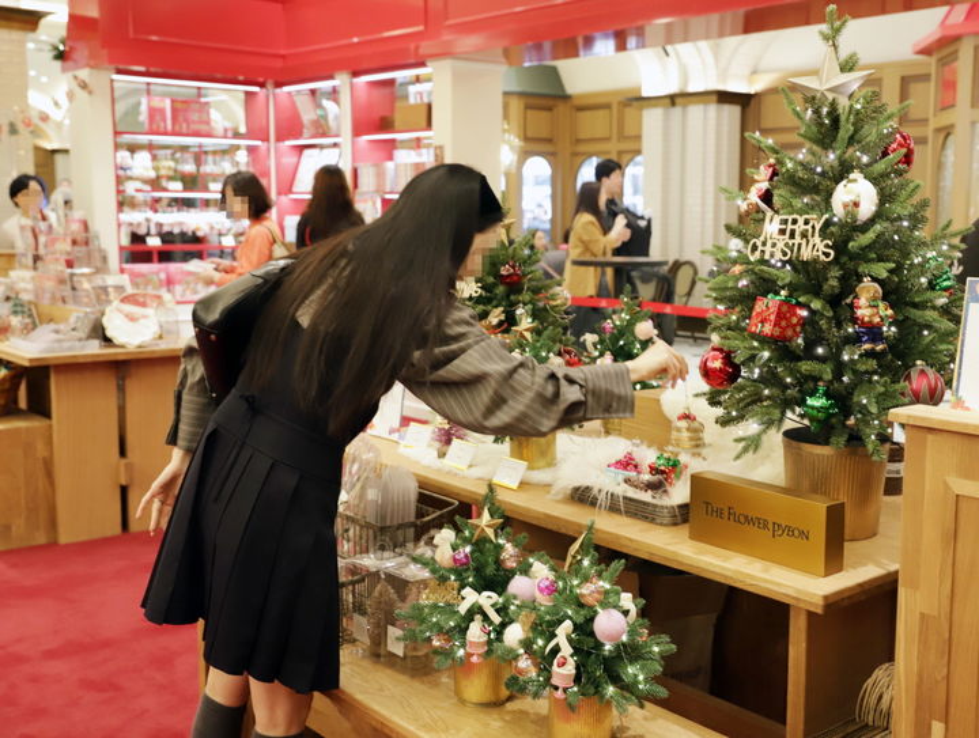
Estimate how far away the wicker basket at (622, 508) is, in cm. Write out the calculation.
Opposite edges: (569, 497), (689, 516)
Physical span ≈ 27.2 cm
Span in the image = √((689 - 569)² + (516 - 497)²) = 121 px
Focal length ≈ 1060 px
Distance = focal length × physical span / span in the image = 1060 × 27.2 / 121 = 238.3 cm
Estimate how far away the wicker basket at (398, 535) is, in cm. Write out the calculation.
Opposite edges: (337, 539), (460, 506)
Physical span ≈ 31.5 cm
Span in the image = √((460 - 337)² + (539 - 506)²) = 127 px
Distance = focal length × physical span / span in the image = 1060 × 31.5 / 127 = 262.9 cm
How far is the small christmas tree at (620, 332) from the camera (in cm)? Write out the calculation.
Opposite edges: (580, 337), (659, 337)
Physical span ≈ 24.6 cm
Span in the image = 659 - 580 = 79 px
Distance = focal length × physical span / span in the image = 1060 × 24.6 / 79 = 330.1 cm
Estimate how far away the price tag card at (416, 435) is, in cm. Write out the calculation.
Opposite edges: (399, 439), (431, 439)
Physical span ≈ 9.3 cm
Span in the image = 431 - 399 = 32 px
Distance = focal length × physical span / span in the image = 1060 × 9.3 / 32 = 308.1 cm
